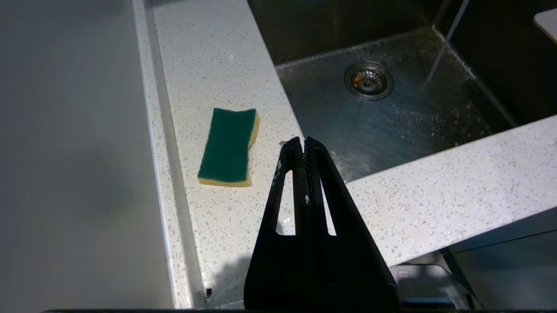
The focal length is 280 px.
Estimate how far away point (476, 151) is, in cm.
34.0
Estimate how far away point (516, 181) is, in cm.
32.1
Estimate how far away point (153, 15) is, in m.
0.51
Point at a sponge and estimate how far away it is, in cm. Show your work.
Location: (228, 148)
Opposite edges: (206, 143), (249, 149)
Apparent size = sqrt((249 - 206)**2 + (149 - 143)**2) = 43 px
Real size ~ 5.9 cm
Depth = focal length * real size / apparent size = 280 * 5.9 / 43 = 38.4 cm
